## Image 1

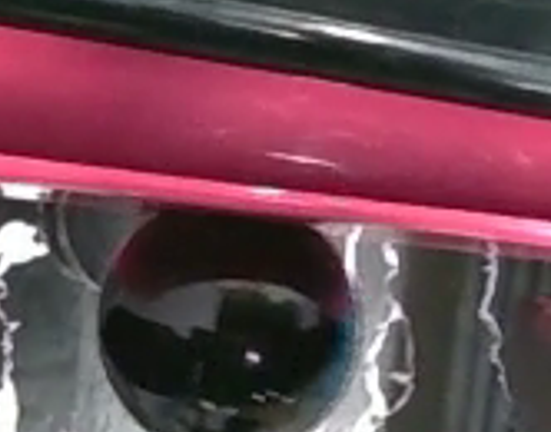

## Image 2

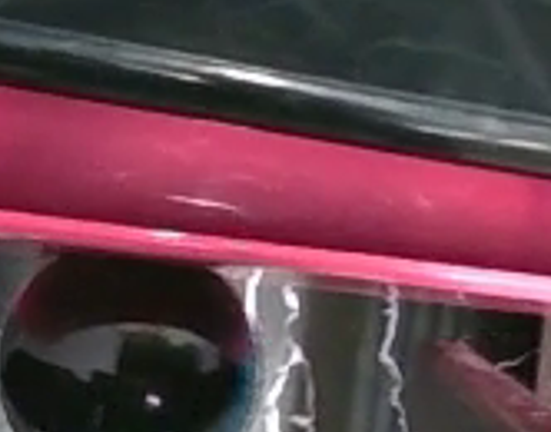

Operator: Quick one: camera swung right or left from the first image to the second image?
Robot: right
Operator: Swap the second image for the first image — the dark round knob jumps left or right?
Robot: right
